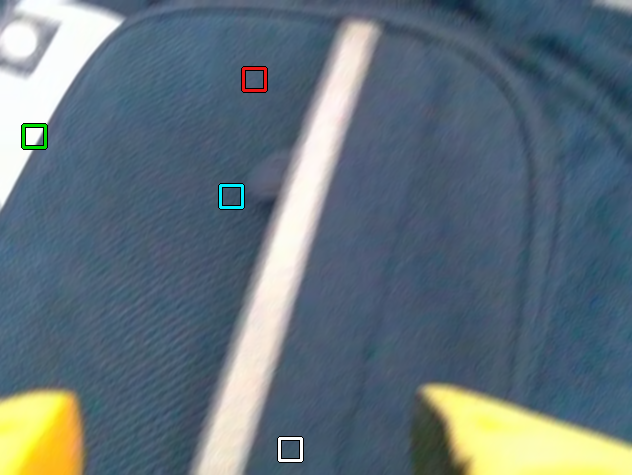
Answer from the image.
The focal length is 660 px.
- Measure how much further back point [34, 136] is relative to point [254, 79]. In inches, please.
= 1.2
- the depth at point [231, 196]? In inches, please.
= 7.4
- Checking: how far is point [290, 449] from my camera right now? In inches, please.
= 6.3
